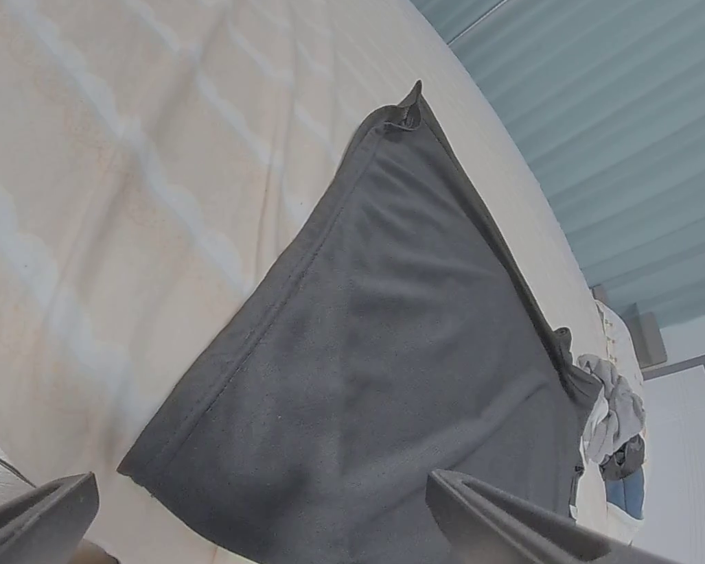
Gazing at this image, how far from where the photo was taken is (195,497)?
0.116 m

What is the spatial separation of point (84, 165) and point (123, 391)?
0.100m

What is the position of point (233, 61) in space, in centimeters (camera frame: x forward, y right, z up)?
(22.2, -7.7, 16.0)

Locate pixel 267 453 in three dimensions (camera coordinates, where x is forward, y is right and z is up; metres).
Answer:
(0.140, -0.034, -0.074)

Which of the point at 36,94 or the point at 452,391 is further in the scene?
the point at 452,391

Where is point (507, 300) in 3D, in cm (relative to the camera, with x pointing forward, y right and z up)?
(43.9, 19.2, -2.1)

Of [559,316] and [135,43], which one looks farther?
[559,316]

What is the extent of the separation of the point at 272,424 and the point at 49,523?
102mm

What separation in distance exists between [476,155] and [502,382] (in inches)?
16.58

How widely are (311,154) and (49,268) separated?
18.8cm

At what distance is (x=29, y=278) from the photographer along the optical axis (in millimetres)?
95

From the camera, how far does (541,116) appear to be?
1.402 m

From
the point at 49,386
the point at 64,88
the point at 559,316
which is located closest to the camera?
the point at 49,386

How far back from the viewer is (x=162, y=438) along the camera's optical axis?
0.374 feet

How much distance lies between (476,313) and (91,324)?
31.9cm

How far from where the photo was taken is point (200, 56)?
19.9 centimetres

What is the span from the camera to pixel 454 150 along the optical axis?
51.9cm

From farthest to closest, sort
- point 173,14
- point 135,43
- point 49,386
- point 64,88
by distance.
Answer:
point 173,14
point 135,43
point 64,88
point 49,386

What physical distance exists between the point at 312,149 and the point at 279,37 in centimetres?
13.4

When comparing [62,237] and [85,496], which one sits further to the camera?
[62,237]

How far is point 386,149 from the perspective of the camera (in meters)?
0.326

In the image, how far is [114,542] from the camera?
3.96 inches

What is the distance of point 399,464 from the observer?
0.197m
